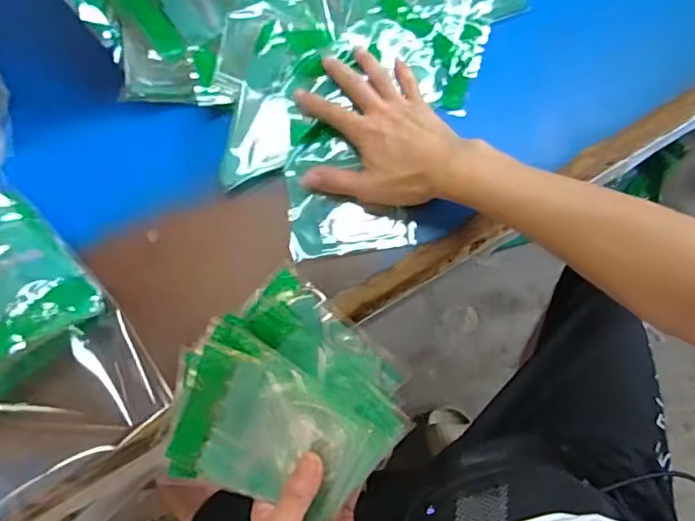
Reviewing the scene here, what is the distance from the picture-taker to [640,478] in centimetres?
51.4

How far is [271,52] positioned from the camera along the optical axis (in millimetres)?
538

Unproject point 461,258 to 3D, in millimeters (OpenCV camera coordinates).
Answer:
(105, -1, 482)

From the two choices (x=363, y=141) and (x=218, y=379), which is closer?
(x=218, y=379)

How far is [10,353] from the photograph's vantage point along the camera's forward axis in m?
0.466

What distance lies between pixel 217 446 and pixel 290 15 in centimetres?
39.3

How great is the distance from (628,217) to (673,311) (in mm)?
69

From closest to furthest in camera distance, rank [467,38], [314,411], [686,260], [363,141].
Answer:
1. [686,260]
2. [314,411]
3. [363,141]
4. [467,38]

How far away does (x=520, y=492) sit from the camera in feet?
1.611

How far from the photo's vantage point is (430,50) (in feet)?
1.704

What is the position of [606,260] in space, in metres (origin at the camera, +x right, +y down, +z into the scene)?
(0.180, 0.000, 0.352)

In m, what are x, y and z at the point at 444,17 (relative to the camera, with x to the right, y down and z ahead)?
(0.099, -0.240, 0.535)

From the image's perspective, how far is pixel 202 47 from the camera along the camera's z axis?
0.549 metres

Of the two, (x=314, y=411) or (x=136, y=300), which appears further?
(x=136, y=300)

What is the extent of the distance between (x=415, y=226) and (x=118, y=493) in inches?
13.46

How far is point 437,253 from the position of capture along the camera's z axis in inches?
18.63

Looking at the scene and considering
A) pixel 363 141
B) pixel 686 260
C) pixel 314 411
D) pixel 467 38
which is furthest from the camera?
pixel 467 38

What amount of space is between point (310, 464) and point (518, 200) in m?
0.244

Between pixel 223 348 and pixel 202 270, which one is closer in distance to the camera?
pixel 223 348

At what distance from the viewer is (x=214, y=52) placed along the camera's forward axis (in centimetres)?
55.3

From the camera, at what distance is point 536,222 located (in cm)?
38.7

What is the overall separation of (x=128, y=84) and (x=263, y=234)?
0.183 metres

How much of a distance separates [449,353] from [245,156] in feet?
2.622
